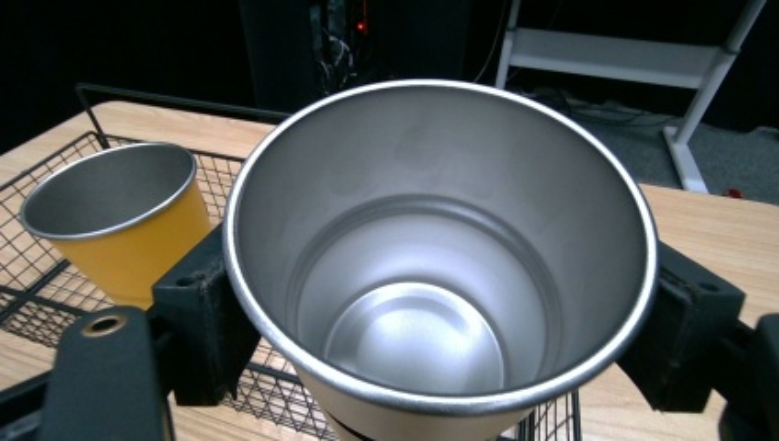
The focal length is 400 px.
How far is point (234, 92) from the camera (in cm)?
154.1
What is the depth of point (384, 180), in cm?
10.2
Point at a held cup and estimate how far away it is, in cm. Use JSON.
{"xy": [129, 228], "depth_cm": 18.9}
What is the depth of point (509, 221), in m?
0.100
